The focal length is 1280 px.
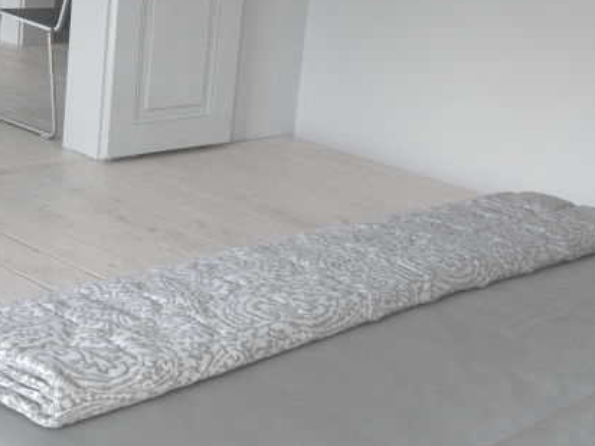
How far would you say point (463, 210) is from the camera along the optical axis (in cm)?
249

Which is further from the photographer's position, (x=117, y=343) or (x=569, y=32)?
(x=569, y=32)

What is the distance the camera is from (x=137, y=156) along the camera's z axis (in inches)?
200

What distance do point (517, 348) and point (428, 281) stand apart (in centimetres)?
20

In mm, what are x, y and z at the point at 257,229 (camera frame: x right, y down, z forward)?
(-135, 20, 4291)

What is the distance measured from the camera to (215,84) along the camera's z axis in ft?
17.1

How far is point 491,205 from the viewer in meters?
2.58

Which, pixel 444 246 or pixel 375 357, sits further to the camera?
pixel 444 246

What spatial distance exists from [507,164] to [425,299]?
309cm

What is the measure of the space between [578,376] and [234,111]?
3.71m

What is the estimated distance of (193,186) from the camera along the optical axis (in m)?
4.73

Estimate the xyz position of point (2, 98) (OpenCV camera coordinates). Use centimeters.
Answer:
(-135, -57, 585)

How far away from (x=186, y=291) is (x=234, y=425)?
0.33 meters

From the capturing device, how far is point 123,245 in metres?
3.98

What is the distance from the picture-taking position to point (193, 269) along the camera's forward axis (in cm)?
198

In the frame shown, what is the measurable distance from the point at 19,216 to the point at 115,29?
95cm

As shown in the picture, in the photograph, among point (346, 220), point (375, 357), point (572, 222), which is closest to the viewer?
point (375, 357)

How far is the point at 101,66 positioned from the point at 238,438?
3460 millimetres

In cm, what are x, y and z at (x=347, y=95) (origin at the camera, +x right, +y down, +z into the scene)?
(22, -55, 553)

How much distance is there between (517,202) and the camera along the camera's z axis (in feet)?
8.59

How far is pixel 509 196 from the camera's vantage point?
2680 mm

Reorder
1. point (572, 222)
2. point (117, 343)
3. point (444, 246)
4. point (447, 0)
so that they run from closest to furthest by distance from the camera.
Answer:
point (117, 343), point (444, 246), point (572, 222), point (447, 0)

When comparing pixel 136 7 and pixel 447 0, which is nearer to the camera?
pixel 136 7
